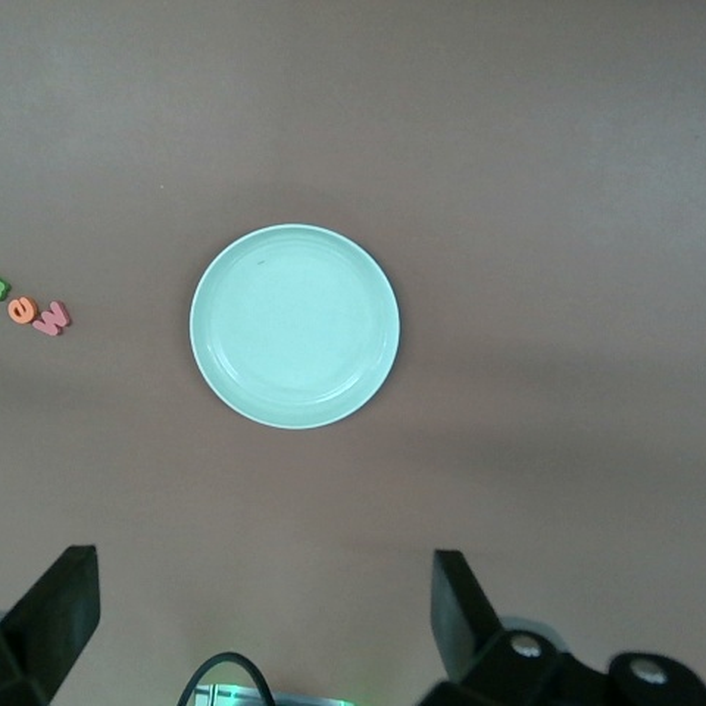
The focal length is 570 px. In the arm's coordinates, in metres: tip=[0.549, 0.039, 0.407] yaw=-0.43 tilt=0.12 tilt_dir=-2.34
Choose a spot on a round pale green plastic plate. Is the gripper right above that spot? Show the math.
Round pale green plastic plate: at (293, 315)
Where the gripper would land: (309, 320)
Offset right in the image ≈ -0.017 m
Offset up in the image ≈ 0.005 m
Image right, in the arm's axes = (cos(yaw), sin(yaw)) = (cos(-0.43), sin(-0.43)) = (0.909, -0.417)
Image up, in the arm's axes = (-sin(yaw), cos(yaw)) = (0.417, 0.909)
Move = offset right × image right + offset up × image up = -0.017 × (0.909, -0.417) + 0.005 × (0.417, 0.909) = (-0.013, 0.012) m
Goal = tip + move = (0.549, 0.039) + (-0.013, 0.012) = (0.536, 0.051) m
Length of the move = √((-0.013)² + 0.012²) = 0.018 m
Lined up (within 0.02 m)? 0.018 < 0.02, so yes
